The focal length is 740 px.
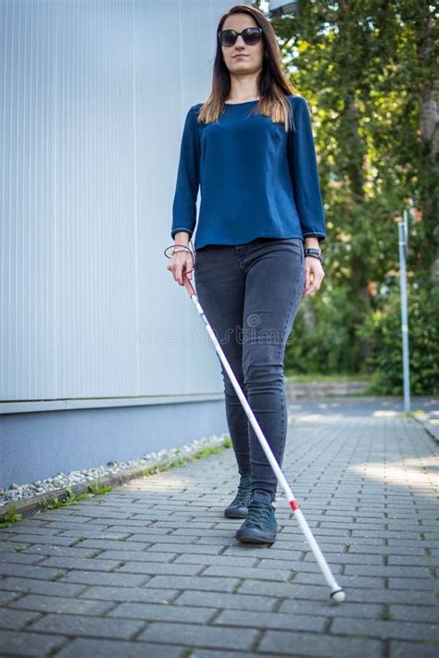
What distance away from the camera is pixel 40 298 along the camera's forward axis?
14.6 ft

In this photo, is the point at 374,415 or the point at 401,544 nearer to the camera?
the point at 401,544

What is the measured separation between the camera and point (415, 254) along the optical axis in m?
17.9

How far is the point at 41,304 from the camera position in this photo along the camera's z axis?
446 cm

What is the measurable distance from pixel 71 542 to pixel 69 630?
102cm

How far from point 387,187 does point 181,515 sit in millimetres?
14055

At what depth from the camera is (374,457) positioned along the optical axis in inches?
238

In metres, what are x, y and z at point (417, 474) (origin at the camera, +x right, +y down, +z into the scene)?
(1.35, 0.99, 5.03)

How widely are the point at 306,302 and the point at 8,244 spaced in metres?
17.6

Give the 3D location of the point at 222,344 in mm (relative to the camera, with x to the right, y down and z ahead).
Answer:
(14, 69, 3242)

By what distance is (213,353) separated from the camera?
25.5 ft

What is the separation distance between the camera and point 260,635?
191 cm

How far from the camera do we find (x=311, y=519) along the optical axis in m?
3.47

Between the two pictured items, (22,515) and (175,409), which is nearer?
(22,515)

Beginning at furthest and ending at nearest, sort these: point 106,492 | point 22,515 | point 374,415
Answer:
1. point 374,415
2. point 106,492
3. point 22,515

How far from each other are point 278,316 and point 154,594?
3.98 feet

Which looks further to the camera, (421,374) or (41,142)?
(421,374)

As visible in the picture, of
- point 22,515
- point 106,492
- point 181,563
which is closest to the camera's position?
point 181,563

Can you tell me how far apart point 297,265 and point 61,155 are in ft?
7.83

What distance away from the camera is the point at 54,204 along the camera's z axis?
470cm

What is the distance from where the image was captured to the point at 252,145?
310cm

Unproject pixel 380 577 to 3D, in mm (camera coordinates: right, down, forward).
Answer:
(542, 837, 2479)

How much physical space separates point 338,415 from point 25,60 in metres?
9.05
